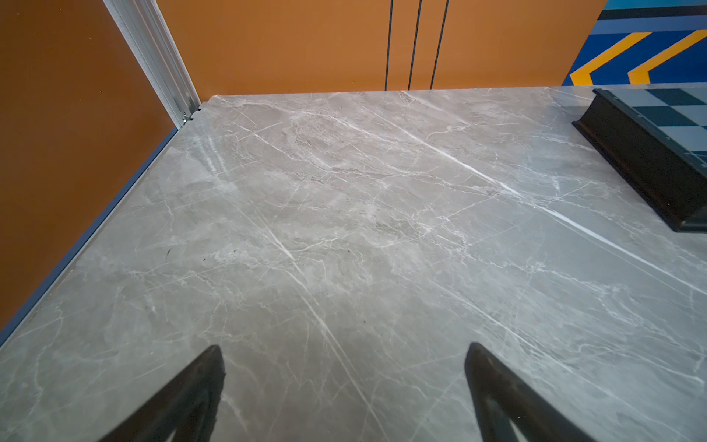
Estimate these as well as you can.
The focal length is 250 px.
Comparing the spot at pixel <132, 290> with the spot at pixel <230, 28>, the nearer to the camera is the spot at pixel <132, 290>.
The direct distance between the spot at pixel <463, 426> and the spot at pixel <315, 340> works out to 9.3 cm.
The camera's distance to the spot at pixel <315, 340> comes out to 16.3 cm.
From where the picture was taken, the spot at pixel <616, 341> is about 15.3 cm away.
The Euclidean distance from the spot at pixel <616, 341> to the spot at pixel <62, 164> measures 48.5 cm.
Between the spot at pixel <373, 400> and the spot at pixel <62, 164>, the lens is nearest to the spot at pixel <373, 400>.
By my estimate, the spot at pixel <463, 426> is 13.2 cm from the camera.
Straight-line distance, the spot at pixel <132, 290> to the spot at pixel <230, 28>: 35.0 cm.
